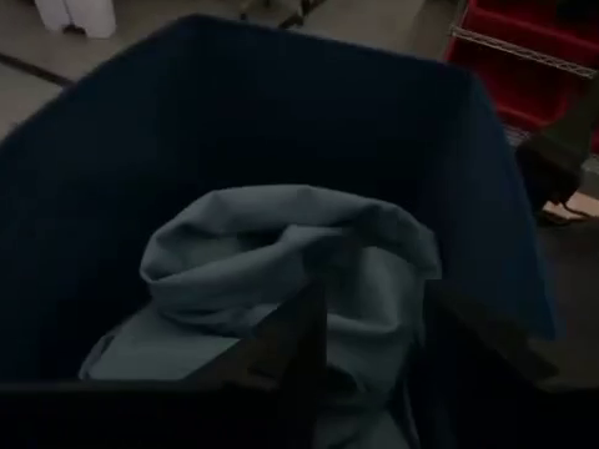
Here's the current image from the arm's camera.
Depth comparison of the spot at column 230, row 356 and the spot at column 412, row 132: the farther is the spot at column 412, row 132.
Depth comparison of the spot at column 301, row 69 and the spot at column 64, row 105: the farther is the spot at column 301, row 69.
Depth comparison of the spot at column 593, row 243 and the spot at column 291, row 332: the farther is the spot at column 593, row 243.
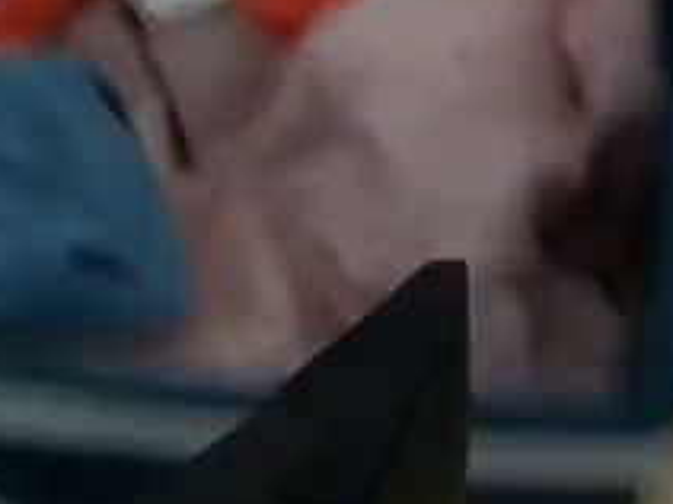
Depth comparison of the spot at column 425, row 43 and the spot at column 285, row 464: the farther is the spot at column 425, row 43.
Depth comparison of the spot at column 116, row 237 and the spot at column 358, row 378: the farther is the spot at column 116, row 237.
Depth comparison of the spot at column 7, row 285 and the spot at column 671, row 49: the farther is the spot at column 7, row 285.
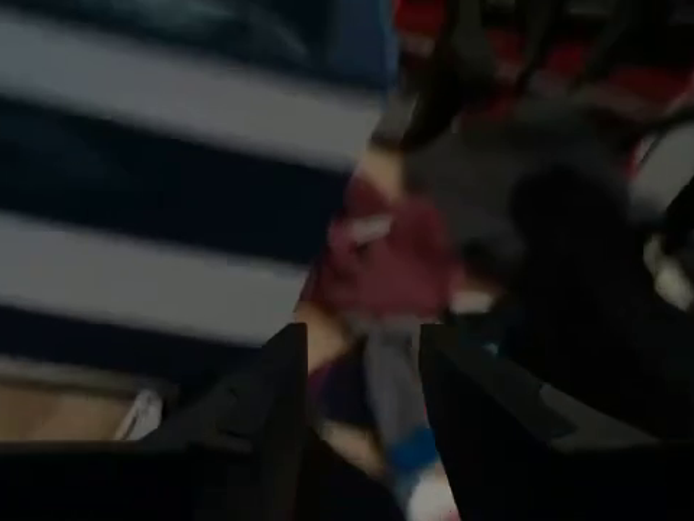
Depth comparison of the spot at column 532, row 233 and the spot at column 39, row 77: the farther is the spot at column 532, row 233.
Depth comparison of the spot at column 629, row 20 and the spot at column 140, row 68: the farther is the spot at column 629, row 20.
Depth comparison of the spot at column 420, row 256 and the spot at column 240, row 171: the farther is the spot at column 420, row 256.
